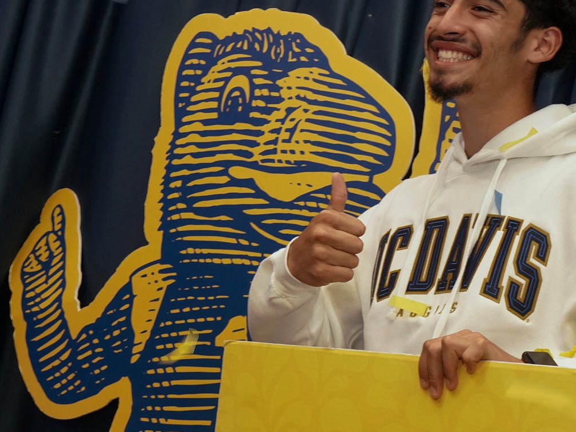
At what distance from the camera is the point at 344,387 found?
1198 mm

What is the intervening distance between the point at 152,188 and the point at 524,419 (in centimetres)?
115

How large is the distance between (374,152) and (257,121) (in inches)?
10.3

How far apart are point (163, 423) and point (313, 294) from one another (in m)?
0.57

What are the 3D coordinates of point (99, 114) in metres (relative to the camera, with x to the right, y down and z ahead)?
(-0.40, -0.22, 2.15)

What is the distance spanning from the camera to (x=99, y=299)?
2.00 m

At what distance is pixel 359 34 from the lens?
1957 millimetres

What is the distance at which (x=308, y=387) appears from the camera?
1233mm

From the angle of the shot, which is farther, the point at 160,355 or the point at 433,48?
the point at 160,355

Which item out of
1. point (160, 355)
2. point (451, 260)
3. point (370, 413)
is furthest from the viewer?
point (160, 355)

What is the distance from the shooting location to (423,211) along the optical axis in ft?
4.99

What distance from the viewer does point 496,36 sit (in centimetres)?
158

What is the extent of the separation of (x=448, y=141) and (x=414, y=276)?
45 cm

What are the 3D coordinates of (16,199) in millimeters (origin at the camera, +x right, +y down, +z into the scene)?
(-561, -34, 2073)

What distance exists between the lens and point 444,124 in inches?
72.0

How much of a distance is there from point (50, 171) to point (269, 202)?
1.68 ft

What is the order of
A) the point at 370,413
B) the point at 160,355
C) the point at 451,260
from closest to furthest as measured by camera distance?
the point at 370,413
the point at 451,260
the point at 160,355

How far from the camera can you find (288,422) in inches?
48.8

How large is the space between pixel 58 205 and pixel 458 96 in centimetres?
92

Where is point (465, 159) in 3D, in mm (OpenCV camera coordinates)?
(283, -90, 1544)

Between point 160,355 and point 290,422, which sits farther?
point 160,355

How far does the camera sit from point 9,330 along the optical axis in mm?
2070

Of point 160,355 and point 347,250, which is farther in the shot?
point 160,355
